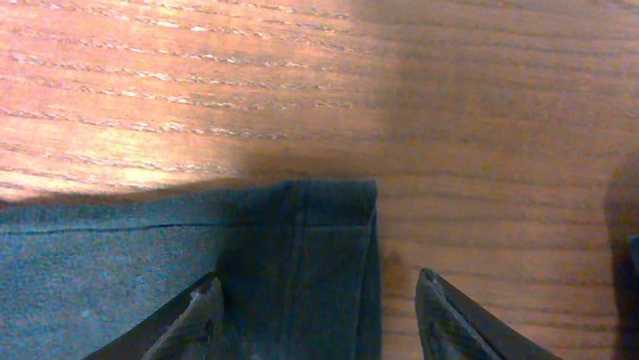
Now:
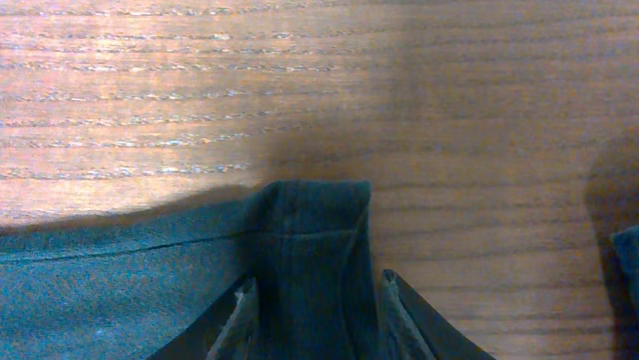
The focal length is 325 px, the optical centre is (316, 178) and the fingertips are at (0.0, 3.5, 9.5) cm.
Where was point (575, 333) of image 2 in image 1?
[583, 329]
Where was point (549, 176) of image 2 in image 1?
[573, 180]
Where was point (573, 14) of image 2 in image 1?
[609, 34]
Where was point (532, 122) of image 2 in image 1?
[563, 128]
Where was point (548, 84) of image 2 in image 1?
[579, 95]
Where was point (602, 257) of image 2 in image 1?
[614, 260]
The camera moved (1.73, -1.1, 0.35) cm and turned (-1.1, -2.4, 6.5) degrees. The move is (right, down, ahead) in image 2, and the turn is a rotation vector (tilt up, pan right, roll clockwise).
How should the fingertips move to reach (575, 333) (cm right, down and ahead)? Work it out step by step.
Match in image 1: (583, 329)
Lens distortion: small
Corrected for the turn = (583, 329) rotated by (1.1, 2.4, -6.5) degrees = (620, 294)
Shift in x = 620 - 575 = 45 px
Pixels from centre = 620 - 316 = 304 px
Depth = (focal length * move right - pixels from centre * move ahead) / shift = (325 * 1.73 - 304 * 0.35) / 45 = (562.25 - 106.4) / 45 = 455.85 / 45 = 10.1 cm
Right of the camera: about 8.2 cm
Down from the camera: about 4.9 cm
From the fingertips = (right, down, depth) - fingertips = (8.2, 4.9, 10.1) - (0.0, 3.5, 9.5) = (8.2, 1.4, 0.6) cm
Is that point where the fingertips would close? no
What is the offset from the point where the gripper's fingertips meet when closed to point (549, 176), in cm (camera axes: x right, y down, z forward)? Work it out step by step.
Match in image 1: (573, 180)
Lens distortion: small
Corrected for the turn = (573, 180) rotated by (1.1, 2.4, -6.5) degrees = (594, 143)
Shift in x = 594 - 549 = 45 px
Pixels from centre = 594 - 316 = 278 px
Depth = (focal length * move right - pixels from centre * move ahead) / shift = (325 * 1.73 - 278 * 0.35) / 45 = (562.25 - 97.3) / 45 = 464.95 / 45 = 10.3 cm
Right of the camera = (x - centre x) * depth / focal length = (549 - 316) * 10.3 / 325 = 7.4 cm
Down from the camera = (y - centre y) * depth / focal length = (176 - 178) * 10.3 / 325 = -0.1 cm
From the fingertips = (right, down, depth) - fingertips = (7.4, -0.1, 10.3) - (0.0, 3.5, 9.5) = (7.4, -3.6, 0.8) cm
Is that point where the fingertips would close? no
